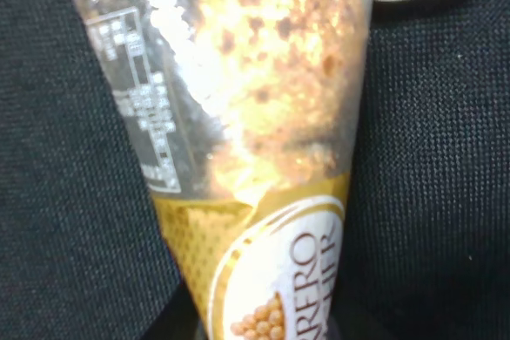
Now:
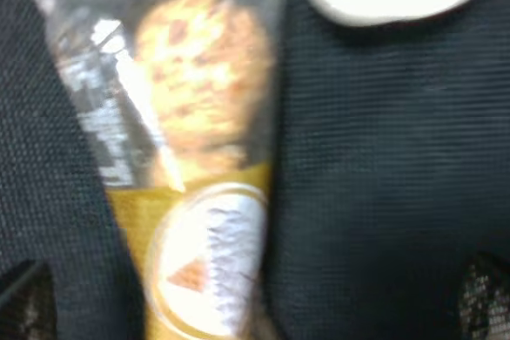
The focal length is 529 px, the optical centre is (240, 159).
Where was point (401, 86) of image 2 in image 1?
[420, 55]
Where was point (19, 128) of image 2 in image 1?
[97, 98]
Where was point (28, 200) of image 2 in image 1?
[103, 160]
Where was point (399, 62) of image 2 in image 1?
[418, 33]
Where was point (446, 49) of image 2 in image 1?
[458, 21]
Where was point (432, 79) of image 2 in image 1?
[448, 48]
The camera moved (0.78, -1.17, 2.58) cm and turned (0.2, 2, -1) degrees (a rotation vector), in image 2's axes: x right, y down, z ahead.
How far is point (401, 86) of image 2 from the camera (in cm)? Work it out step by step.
Match in image 1: (420, 55)
Lens distortion: small
With the camera's turn undone = (420, 55) rotated by (-0.2, -2, 1) degrees = (401, 61)
Disparity in y = 61 - 86 = -25 px
Pixels from centre = 61 - 159 = -98 px
Depth = (focal length * move down - pixels from centre * move ahead) / disparity = (529 * (-1.17) - (-98) * 2.58) / (-25) = (-618.93 - (-252.84)) / (-25) = -366.09 / (-25) = 14.6 cm
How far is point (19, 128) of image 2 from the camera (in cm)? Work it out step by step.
Match in image 1: (97, 98)
Lens distortion: small
With the camera's turn undone = (97, 98) rotated by (-0.2, -2, 1) degrees = (78, 97)
Disparity in x = 78 - 19 = 59 px
Pixels from centre = 78 - 240 = -162 px
Depth = (focal length * move right - pixels from centre * move ahead) / disparity = (529 * 0.78 - (-162) * 2.58) / 59 = (412.62 - (-417.96)) / 59 = 830.58 / 59 = 14.1 cm
